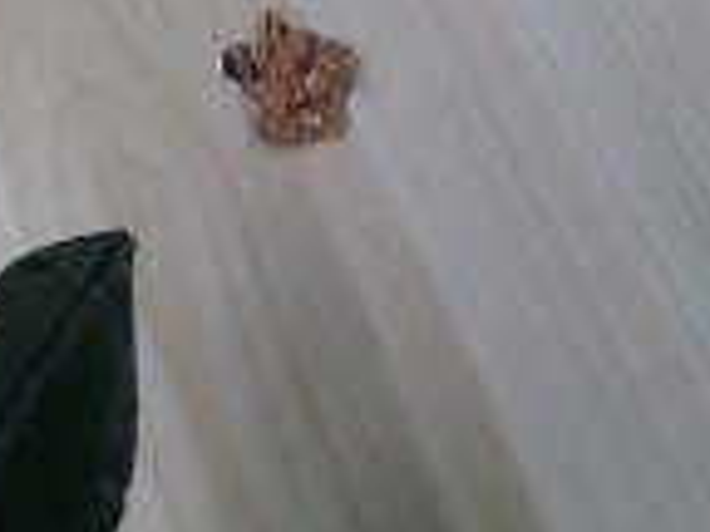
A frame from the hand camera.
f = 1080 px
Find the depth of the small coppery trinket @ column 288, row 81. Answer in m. 0.160 m
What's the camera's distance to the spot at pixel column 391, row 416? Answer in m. 0.152 m
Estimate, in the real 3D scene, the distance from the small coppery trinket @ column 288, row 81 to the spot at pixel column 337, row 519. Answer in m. 0.064 m
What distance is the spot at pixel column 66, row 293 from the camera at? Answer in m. 0.084 m
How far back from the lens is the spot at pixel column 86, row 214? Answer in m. 0.158 m
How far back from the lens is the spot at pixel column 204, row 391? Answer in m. 0.152 m
